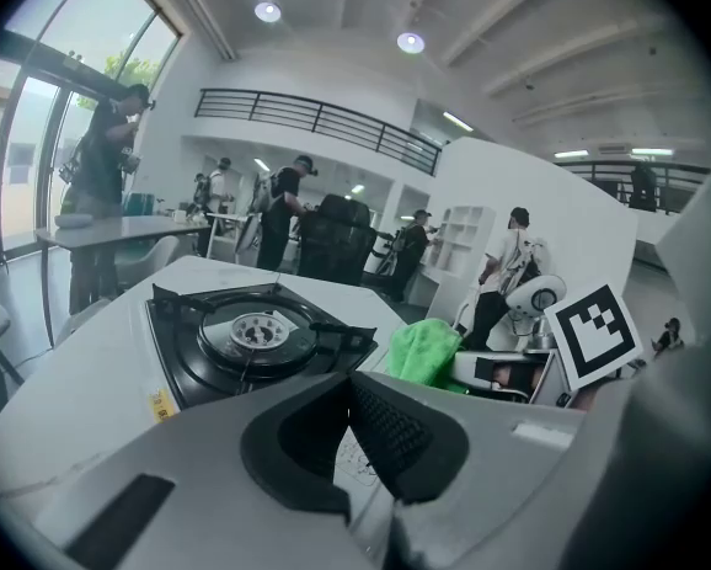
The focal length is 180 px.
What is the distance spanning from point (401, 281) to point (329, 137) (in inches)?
131.29

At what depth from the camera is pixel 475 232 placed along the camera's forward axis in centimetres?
241.7

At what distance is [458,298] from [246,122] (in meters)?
5.343

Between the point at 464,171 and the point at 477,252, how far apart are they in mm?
1762

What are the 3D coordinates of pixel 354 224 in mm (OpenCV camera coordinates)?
(-3, -395, 1181)

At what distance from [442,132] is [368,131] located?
236.9 centimetres

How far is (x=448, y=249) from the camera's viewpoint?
10.014ft

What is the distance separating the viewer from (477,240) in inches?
94.33

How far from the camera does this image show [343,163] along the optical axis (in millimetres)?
3510

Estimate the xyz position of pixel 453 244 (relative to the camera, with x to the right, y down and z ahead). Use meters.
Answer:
(1.678, -0.686, 2.955)

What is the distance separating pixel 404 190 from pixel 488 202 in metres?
2.158

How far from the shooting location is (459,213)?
2.812 meters

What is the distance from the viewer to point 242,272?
1.699 ft

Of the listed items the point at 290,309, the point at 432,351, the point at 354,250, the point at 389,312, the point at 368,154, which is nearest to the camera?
the point at 432,351

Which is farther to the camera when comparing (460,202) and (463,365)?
(460,202)

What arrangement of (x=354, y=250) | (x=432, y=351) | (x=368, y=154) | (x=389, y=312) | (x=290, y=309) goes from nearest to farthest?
(x=432, y=351) → (x=290, y=309) → (x=389, y=312) → (x=354, y=250) → (x=368, y=154)

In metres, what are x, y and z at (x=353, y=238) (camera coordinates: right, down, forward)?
(-0.011, -0.308, 1.201)

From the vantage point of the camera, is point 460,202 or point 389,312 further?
point 460,202

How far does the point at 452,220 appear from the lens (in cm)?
294.5

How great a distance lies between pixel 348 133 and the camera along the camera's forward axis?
339.0cm

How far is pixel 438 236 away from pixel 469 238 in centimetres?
70.6

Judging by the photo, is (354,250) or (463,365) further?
(354,250)

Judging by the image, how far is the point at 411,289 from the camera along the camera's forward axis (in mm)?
3097
